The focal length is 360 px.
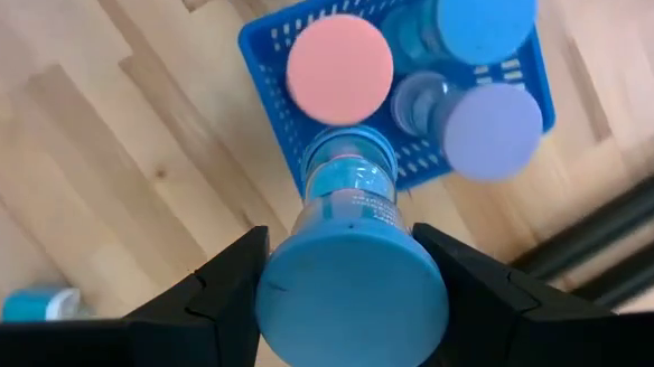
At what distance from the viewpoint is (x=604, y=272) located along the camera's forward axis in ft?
0.971

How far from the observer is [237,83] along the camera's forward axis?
0.240 m

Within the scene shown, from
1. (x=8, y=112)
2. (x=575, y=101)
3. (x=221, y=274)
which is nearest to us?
(x=221, y=274)

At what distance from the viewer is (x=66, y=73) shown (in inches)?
8.88

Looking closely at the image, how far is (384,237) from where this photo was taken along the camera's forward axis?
7.7cm

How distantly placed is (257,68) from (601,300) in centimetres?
30.9

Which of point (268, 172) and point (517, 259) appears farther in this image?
point (517, 259)

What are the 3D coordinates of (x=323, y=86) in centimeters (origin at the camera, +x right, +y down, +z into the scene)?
(-0.2, -4.0, 15.0)

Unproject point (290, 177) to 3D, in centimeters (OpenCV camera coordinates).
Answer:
(-2.6, -0.4, 25.8)

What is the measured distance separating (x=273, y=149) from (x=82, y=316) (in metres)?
0.185

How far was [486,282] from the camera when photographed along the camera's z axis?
0.071m

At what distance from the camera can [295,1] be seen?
23.4cm

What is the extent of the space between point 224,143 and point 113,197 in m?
0.086

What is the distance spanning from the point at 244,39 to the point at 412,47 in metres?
0.083

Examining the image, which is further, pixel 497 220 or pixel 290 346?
pixel 497 220

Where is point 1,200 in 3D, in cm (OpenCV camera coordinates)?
(-22.1, 1.2, 23.7)

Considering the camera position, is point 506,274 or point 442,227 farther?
point 442,227

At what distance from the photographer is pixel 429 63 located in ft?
0.622

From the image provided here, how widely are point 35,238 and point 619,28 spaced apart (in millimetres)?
438

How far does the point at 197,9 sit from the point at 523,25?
0.186 meters

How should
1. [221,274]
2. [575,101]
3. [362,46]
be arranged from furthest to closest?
[575,101], [362,46], [221,274]

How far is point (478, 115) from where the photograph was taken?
0.159 metres

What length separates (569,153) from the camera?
281mm
